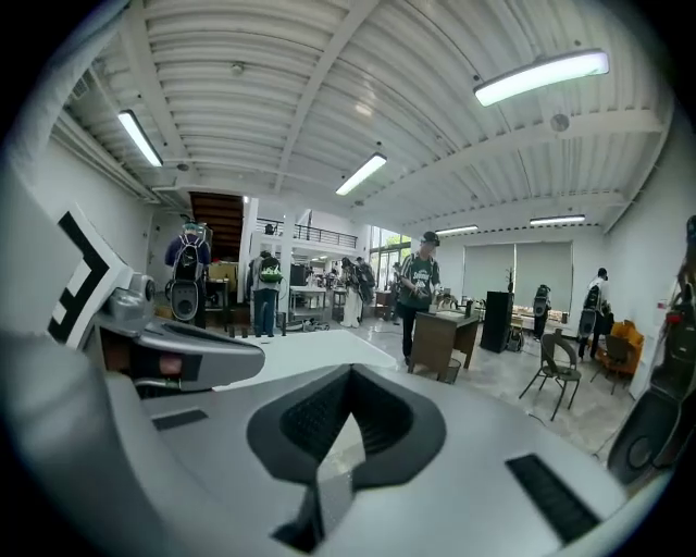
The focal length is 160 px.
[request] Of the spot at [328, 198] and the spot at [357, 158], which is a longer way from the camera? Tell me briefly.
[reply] It's the spot at [328, 198].
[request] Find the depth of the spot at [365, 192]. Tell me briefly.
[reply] Approximately 3.06 metres.
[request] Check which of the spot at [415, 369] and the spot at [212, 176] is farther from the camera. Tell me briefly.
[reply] The spot at [212, 176].
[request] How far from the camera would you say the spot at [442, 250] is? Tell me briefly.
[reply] It's about 4.83 metres away.
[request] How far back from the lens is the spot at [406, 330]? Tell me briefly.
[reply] The spot at [406, 330] sits about 2.00 metres away.
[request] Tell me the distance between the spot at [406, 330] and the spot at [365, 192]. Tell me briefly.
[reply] ~2.69 metres
